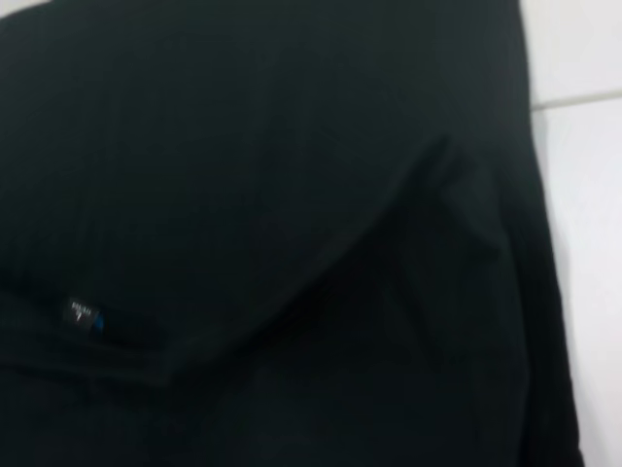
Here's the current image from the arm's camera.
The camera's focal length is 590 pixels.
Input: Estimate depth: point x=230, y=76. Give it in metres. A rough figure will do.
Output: approximately 0.39 metres
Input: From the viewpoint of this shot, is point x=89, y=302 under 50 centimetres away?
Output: yes
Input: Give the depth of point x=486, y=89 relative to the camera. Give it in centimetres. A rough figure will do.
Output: approximately 31 centimetres
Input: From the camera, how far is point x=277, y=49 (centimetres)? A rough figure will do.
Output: approximately 38 centimetres
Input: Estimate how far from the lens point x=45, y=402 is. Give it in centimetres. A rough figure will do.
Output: approximately 31 centimetres
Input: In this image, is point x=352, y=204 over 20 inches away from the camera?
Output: no
